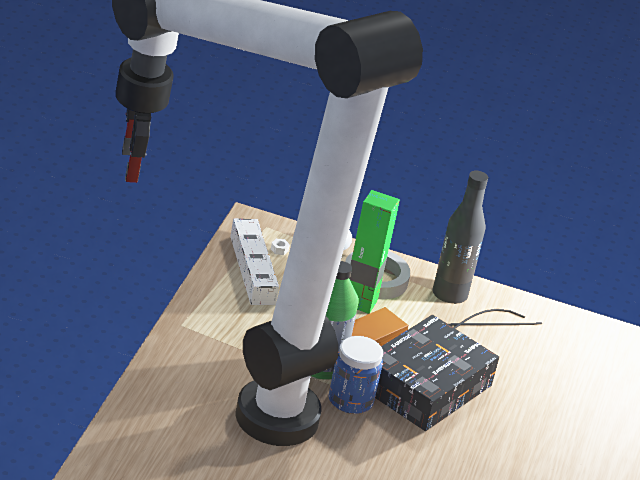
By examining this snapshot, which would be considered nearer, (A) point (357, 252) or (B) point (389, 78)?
(B) point (389, 78)

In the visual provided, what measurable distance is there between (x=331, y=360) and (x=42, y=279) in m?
1.718

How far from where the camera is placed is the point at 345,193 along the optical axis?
2631 millimetres

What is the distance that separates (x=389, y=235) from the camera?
3.107 metres

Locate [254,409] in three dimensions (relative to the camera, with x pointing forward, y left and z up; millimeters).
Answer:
(2881, 95, -246)

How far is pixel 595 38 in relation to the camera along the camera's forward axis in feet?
18.998

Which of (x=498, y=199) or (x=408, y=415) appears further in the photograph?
(x=498, y=199)

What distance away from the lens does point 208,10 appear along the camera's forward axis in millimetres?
2744

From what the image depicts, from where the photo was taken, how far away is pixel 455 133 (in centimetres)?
523.1

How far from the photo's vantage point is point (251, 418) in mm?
2867

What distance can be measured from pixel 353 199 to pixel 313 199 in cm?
5.3

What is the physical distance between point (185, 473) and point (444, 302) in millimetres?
625

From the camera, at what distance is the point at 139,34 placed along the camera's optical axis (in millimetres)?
2866

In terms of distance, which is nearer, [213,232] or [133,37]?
[133,37]

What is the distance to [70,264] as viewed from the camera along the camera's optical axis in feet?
14.763

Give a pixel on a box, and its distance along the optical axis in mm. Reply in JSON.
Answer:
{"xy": [433, 372], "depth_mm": 2978}

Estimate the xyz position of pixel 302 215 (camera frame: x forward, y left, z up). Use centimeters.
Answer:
(267.9, 2.4, 3.3)

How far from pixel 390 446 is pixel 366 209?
38.4 cm
